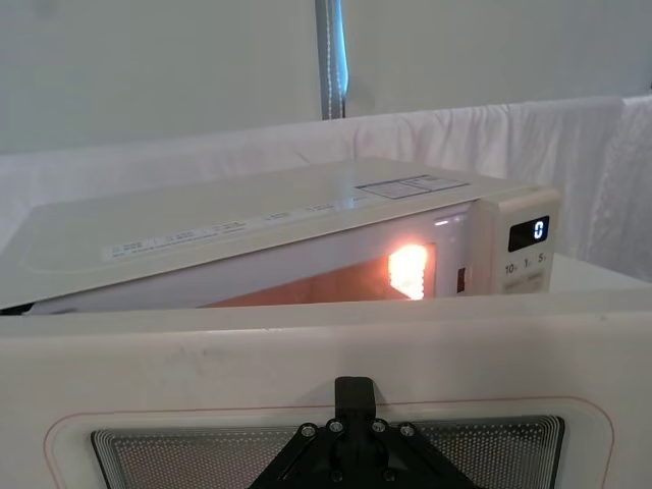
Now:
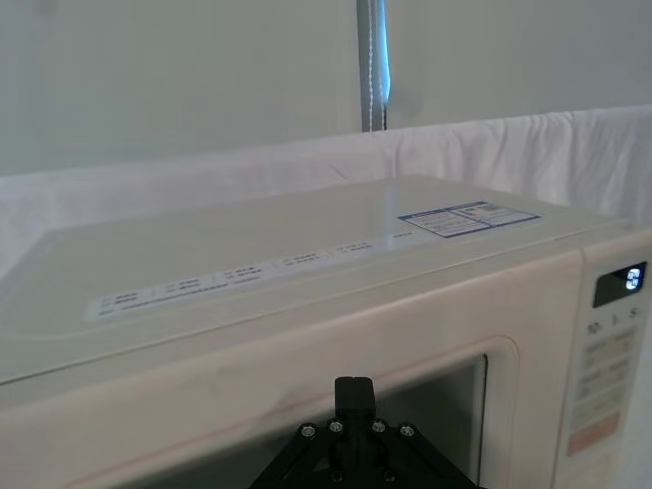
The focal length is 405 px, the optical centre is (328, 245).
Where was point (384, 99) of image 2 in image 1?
[342, 91]
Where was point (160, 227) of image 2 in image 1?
[144, 200]
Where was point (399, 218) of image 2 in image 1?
[357, 187]
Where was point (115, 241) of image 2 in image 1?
[106, 211]
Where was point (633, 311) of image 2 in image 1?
[540, 256]
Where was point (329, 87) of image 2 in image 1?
[291, 79]
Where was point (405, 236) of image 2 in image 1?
[361, 200]
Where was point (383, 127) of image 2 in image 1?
[342, 116]
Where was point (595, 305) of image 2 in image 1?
[510, 249]
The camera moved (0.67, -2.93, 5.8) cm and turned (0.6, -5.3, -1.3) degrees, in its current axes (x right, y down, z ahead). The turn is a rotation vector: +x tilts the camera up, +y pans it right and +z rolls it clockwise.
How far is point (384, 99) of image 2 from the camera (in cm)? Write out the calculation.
Match in image 1: (342, 91)
Lens distortion: small
With the camera's turn undone = (342, 91) rotated by (-0.6, 5.3, 1.3) degrees = (383, 95)
Shift in y = 95 - 99 = -4 px, too small to triangulate
Depth: about 81.0 cm
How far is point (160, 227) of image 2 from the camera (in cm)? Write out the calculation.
Match in image 1: (144, 200)
Lens distortion: small
With the camera's turn undone = (144, 200) rotated by (-0.6, 5.3, 1.3) degrees = (189, 202)
Shift in x = 189 - 160 = 29 px
Pixels from centre = 189 - 328 = -139 px
Depth = (focal length * move right - pixels from centre * move ahead) / shift = (405 * 0.67 - (-139) * 5.8) / 29 = (271.35 - (-806.2)) / 29 = 1077.55 / 29 = 37.2 cm
